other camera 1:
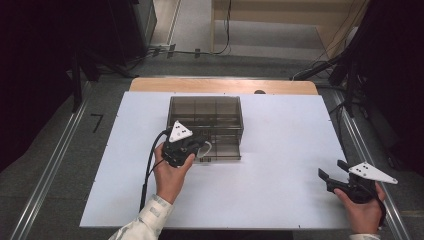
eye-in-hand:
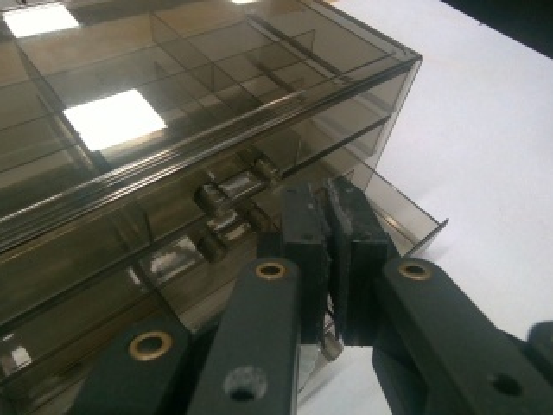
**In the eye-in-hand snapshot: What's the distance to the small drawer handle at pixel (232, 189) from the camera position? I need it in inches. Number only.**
5.5

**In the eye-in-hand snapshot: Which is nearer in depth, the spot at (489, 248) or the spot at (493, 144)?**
spot at (489, 248)

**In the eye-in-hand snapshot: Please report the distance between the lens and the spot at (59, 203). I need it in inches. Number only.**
4.2

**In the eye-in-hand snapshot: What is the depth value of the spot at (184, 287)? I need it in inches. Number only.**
7.8

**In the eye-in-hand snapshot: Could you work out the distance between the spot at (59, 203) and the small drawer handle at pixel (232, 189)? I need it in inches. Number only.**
2.2

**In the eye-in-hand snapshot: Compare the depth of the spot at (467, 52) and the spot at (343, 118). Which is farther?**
spot at (467, 52)

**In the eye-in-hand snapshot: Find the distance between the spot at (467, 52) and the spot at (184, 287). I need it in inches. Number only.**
16.3

